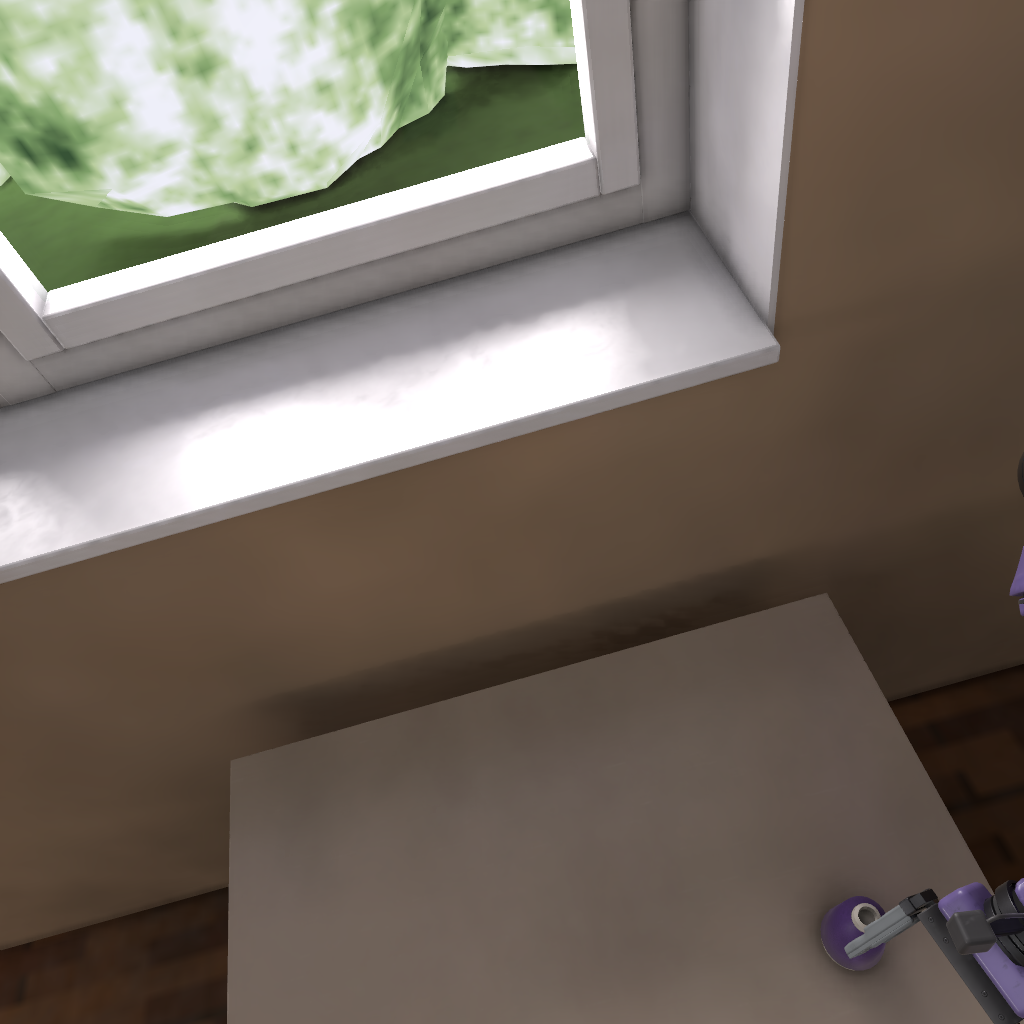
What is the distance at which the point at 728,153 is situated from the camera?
856 millimetres

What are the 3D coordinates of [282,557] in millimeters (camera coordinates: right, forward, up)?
(-288, 1013, -57)

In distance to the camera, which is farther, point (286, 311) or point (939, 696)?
point (939, 696)

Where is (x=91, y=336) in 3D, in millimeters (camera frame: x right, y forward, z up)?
(-510, 979, 213)

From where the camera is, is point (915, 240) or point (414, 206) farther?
point (414, 206)

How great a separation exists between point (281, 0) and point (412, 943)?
3.52m

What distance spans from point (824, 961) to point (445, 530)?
65.8cm

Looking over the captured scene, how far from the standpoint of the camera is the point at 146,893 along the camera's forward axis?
1.78 metres

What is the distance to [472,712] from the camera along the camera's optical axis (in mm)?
1152

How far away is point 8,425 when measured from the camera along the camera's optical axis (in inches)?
40.17

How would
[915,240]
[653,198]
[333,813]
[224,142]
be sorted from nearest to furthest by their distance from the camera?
[915,240] → [653,198] → [333,813] → [224,142]

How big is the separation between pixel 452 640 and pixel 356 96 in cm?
327.7

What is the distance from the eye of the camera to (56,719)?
118.3cm

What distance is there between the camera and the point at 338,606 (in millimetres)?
1117

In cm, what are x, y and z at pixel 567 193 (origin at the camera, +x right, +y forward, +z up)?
(6.6, 96.6, 38.1)

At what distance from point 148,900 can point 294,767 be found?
0.97 meters

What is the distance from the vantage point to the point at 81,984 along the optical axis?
1.78 metres

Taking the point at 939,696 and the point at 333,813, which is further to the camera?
the point at 939,696

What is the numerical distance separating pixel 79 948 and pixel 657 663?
1.57 m

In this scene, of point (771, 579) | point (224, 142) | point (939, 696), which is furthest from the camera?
point (224, 142)

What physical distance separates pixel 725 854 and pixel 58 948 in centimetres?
165.0

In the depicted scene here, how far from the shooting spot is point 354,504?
967 millimetres

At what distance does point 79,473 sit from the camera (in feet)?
3.08
